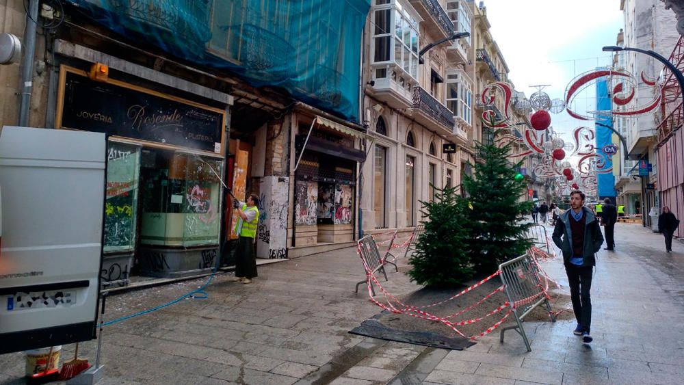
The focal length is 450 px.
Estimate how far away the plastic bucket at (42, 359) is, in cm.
407.8
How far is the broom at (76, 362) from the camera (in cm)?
421.1
